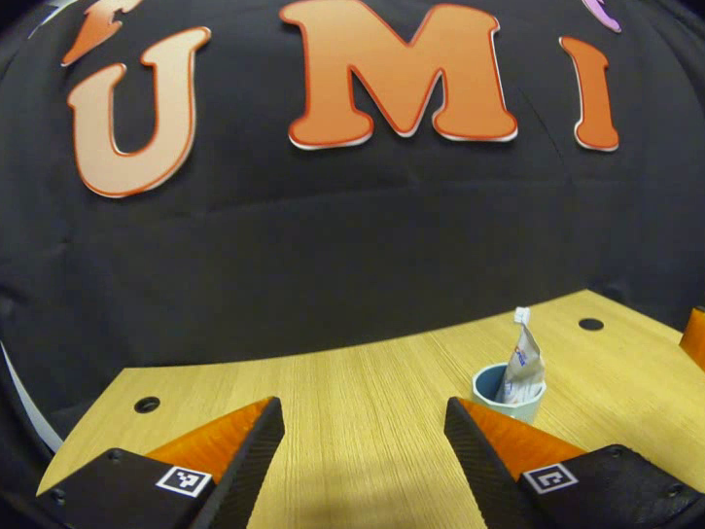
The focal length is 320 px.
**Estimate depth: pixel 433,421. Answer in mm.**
340 millimetres

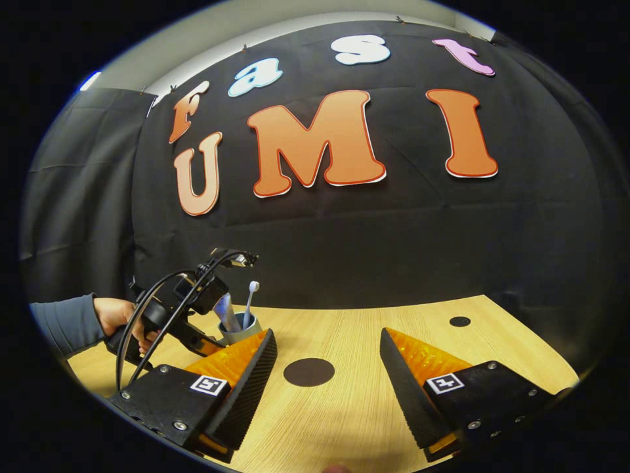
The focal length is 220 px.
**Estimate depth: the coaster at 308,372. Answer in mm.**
304 millimetres

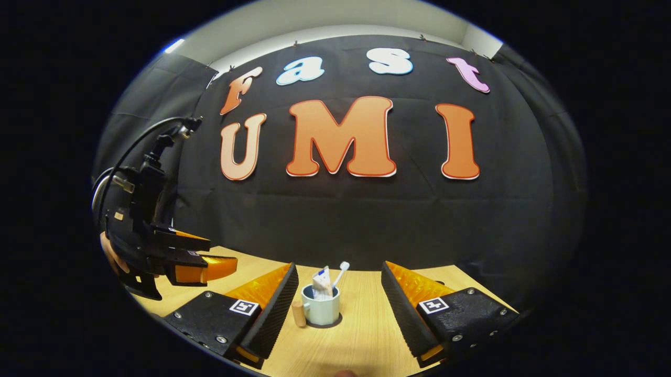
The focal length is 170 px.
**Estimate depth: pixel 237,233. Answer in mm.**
654 millimetres

